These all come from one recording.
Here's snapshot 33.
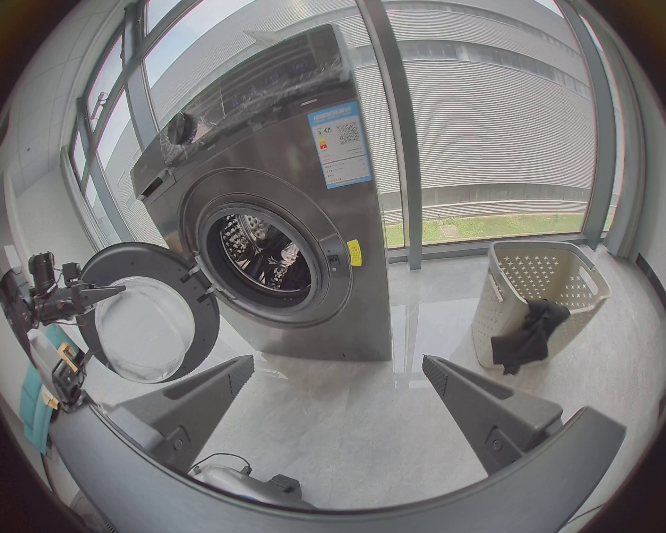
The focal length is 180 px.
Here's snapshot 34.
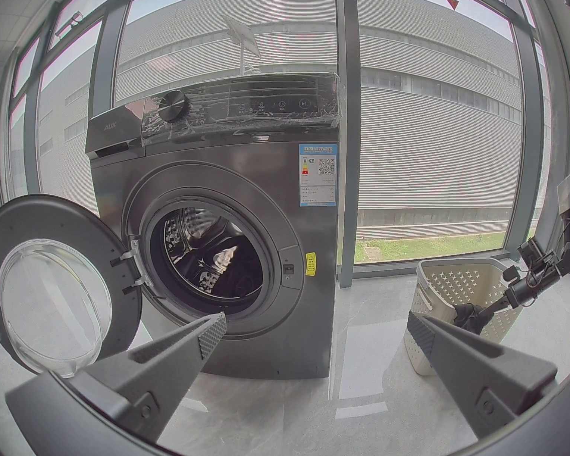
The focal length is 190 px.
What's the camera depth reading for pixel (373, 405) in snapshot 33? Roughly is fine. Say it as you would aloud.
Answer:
Four hundred eighty-three millimetres
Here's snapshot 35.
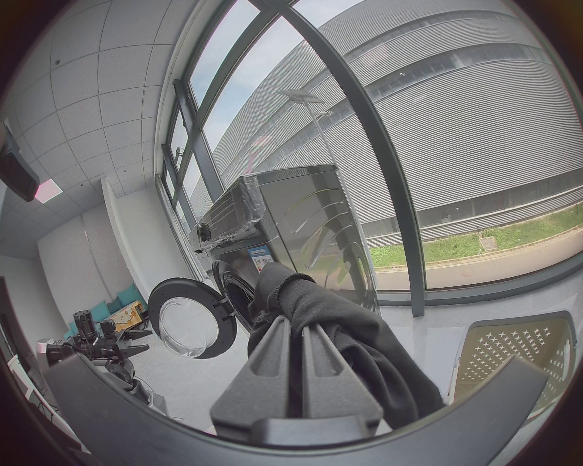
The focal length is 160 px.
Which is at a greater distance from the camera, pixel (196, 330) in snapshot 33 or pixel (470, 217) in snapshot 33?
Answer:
Pixel (470, 217) in snapshot 33
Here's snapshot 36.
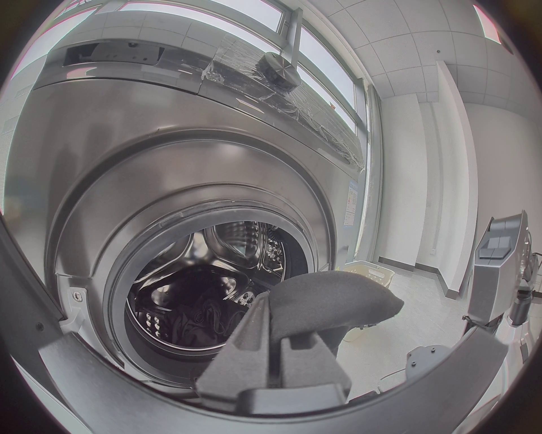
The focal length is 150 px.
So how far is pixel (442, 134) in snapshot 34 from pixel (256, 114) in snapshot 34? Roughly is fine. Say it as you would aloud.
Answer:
One thousand ninety-four millimetres
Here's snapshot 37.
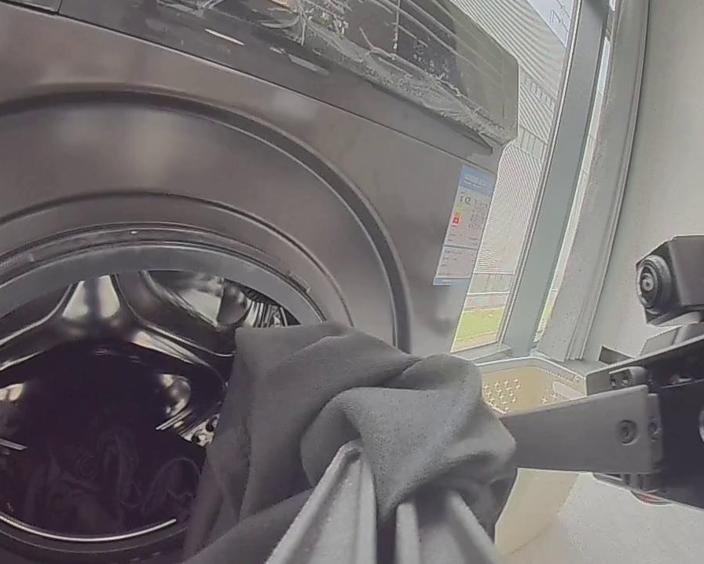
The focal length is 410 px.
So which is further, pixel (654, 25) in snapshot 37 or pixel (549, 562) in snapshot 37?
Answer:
Pixel (654, 25) in snapshot 37
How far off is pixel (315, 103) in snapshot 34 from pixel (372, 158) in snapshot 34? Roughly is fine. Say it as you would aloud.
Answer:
Seven hundred thirty-six millimetres
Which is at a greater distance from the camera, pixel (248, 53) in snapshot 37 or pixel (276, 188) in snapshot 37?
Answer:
Pixel (276, 188) in snapshot 37
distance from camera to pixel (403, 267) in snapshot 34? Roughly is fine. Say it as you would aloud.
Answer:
One thousand fifty-three millimetres
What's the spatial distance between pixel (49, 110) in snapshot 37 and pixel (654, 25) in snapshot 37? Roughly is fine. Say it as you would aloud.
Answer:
Two thousand seven hundred ninety millimetres
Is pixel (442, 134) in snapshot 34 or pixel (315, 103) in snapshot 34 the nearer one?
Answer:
Pixel (315, 103) in snapshot 34
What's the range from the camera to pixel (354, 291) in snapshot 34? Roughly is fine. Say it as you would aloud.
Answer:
Nine hundred eighty-three millimetres
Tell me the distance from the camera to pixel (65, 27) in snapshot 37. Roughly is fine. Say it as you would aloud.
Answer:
One hundred thirty-four millimetres
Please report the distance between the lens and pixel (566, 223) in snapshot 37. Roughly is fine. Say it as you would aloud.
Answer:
One thousand seven hundred ninety-nine millimetres
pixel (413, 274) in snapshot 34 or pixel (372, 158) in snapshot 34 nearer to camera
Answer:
Pixel (372, 158) in snapshot 34
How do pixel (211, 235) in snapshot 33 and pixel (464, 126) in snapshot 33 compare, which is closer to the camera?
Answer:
Pixel (211, 235) in snapshot 33
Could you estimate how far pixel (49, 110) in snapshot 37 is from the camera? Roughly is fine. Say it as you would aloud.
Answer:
One hundred forty-eight millimetres
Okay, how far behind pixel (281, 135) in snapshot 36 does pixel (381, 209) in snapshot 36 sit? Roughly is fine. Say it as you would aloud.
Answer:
One thousand six hundred sixty-one millimetres
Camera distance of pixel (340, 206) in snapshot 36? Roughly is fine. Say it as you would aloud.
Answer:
Two hundred eighty-three millimetres
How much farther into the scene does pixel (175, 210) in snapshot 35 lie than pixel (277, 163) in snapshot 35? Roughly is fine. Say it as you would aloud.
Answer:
Two thousand three hundred seventy-two millimetres
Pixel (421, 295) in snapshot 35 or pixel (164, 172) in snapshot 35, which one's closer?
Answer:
Pixel (421, 295) in snapshot 35
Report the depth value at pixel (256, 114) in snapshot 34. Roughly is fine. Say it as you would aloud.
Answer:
Two hundred ninety-one millimetres
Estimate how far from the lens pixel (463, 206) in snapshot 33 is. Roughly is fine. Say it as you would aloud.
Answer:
Eight hundred three millimetres
